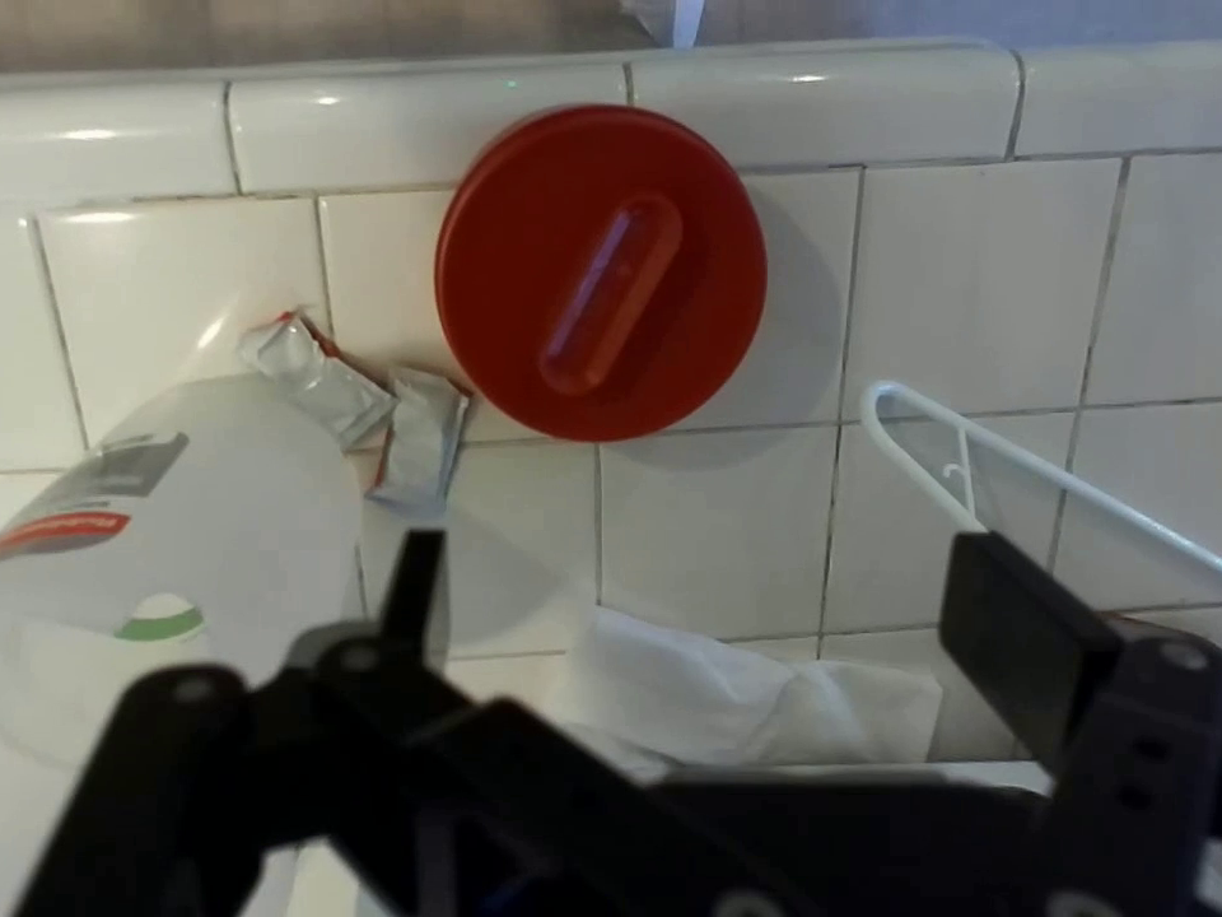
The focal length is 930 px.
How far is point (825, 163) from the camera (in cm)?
37.6
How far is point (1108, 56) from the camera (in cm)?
37.1
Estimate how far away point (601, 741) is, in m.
0.461
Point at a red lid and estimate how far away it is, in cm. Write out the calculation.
Position in the image: (600, 271)
Opposite edges: (600, 106), (600, 440)
Apparent size = 440 − 106 = 334 px
Physical size ≈ 11.7 cm
Distance from the camera = focal length × physical size ÷ apparent size = 930 × 11.7 ÷ 334 = 32.6 cm
